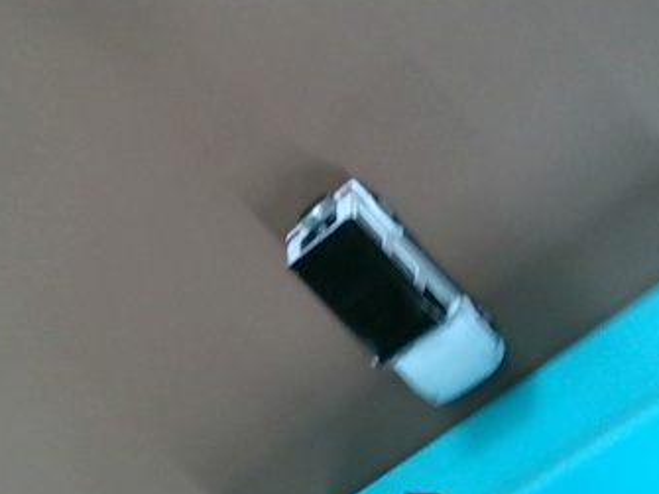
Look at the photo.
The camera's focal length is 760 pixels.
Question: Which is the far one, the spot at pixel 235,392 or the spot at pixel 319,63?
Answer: spot at pixel 235,392

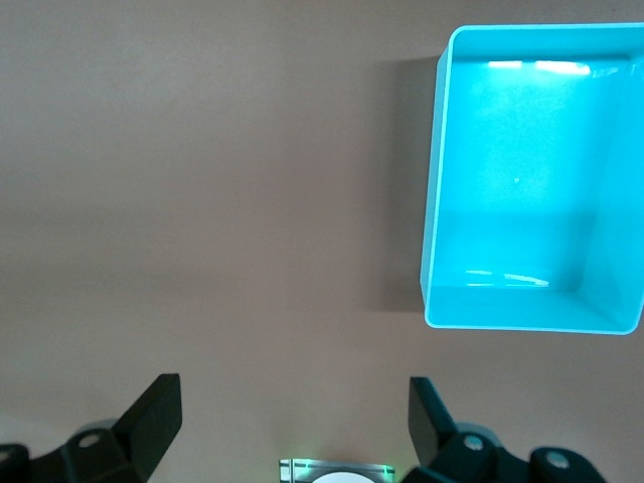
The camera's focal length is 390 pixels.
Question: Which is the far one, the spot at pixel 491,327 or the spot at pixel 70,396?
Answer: spot at pixel 70,396

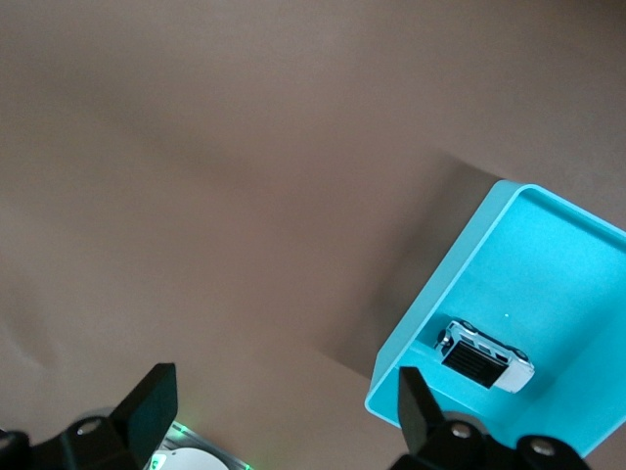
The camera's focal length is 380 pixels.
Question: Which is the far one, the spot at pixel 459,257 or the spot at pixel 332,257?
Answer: spot at pixel 332,257

